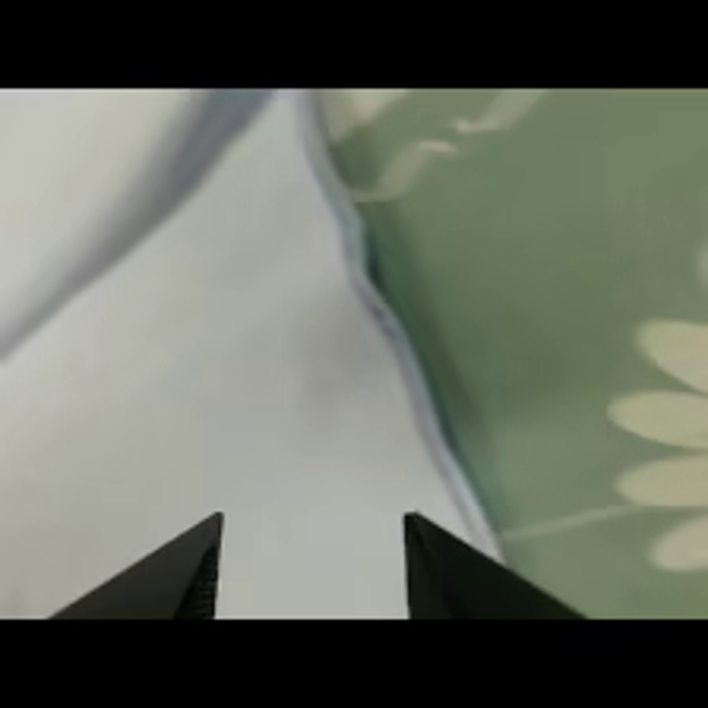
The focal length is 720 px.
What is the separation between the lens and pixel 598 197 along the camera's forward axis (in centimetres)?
17.8

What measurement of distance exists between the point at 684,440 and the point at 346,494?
11.1 centimetres

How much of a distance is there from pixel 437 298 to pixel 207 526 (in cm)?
9.3

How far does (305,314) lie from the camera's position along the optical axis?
244 mm

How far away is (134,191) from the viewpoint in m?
0.28

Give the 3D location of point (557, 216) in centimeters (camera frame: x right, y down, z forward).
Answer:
(6.4, -4.5, 18.5)

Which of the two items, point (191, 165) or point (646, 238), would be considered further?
point (191, 165)

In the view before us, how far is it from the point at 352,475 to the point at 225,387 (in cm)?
6.1

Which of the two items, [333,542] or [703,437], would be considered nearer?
[703,437]

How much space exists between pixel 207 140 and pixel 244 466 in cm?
12.0

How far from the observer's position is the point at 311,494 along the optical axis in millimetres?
265

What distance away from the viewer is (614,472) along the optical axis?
19.4 centimetres

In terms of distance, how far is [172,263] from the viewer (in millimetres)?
279

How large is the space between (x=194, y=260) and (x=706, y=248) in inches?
6.69

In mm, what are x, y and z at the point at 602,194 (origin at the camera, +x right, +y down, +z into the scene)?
(72, -49, 178)

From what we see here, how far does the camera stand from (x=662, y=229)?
17.1 cm

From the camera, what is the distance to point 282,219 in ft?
0.79

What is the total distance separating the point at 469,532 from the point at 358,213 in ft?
0.34

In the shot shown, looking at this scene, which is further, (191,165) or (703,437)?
(191,165)

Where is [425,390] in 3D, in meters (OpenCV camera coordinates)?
(0.036, -0.001, 0.224)

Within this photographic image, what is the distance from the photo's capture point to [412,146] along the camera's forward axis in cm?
20.3
